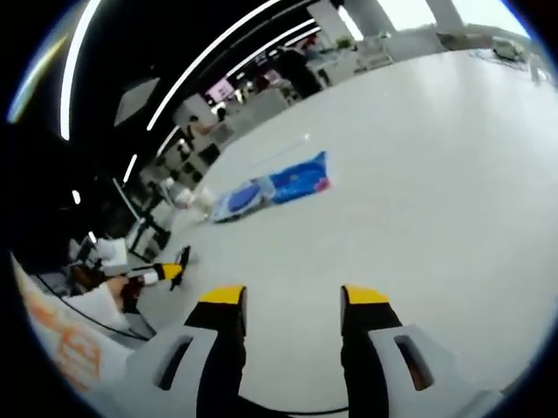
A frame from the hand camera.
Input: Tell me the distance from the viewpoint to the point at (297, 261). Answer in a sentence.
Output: The distance from the camera to the point at (297, 261) is 24.8 cm.
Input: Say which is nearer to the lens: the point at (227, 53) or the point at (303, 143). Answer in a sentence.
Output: Measured from the camera, the closer of the point at (227, 53) and the point at (303, 143) is the point at (303, 143).
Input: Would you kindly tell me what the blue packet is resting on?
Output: The blue packet is resting on the white table.
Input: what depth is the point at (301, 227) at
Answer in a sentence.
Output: The point at (301, 227) is at a depth of 28.9 cm.
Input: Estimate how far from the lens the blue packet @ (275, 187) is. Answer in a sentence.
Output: The distance from the camera to the blue packet @ (275, 187) comes out to 38.4 cm.
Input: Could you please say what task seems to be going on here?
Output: The open gripper seems to be getting ready to handle something on the table, perhaps the blue packet.
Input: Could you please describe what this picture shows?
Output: A wide-angle view from a gripper with yellow-tipped fingers shows a white table with a shiny blue packet on it, in an office-like room with people in the background.
